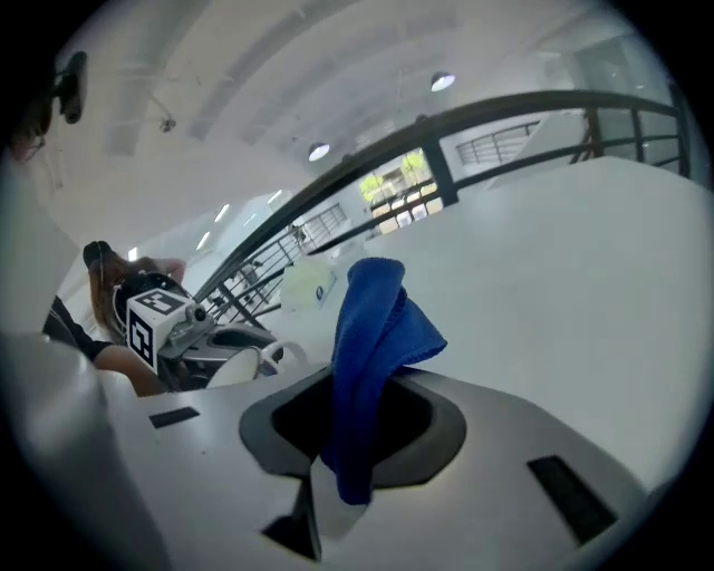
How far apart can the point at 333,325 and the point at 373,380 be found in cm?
19.1

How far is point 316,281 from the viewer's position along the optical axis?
1.104 feet

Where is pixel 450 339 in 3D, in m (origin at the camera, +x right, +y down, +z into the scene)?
(0.096, 0.058, 0.158)

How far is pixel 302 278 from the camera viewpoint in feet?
1.077

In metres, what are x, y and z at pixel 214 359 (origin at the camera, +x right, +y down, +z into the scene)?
(-0.154, 0.082, 0.142)

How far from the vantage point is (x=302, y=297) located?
326mm

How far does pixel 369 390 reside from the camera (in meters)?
0.085

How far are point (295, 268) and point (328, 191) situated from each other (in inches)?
17.34

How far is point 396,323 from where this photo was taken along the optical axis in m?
0.098

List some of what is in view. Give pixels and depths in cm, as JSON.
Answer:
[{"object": "cloth", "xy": [374, 325], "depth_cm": 9.5}]

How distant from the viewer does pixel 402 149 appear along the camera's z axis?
1.579 ft

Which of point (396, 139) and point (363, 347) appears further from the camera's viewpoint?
point (396, 139)

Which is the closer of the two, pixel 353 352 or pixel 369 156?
pixel 353 352

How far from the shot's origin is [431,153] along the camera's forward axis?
0.455 metres

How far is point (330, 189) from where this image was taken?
608 mm

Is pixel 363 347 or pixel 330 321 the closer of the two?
pixel 363 347

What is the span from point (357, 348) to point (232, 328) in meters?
0.200

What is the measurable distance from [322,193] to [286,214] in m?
0.199
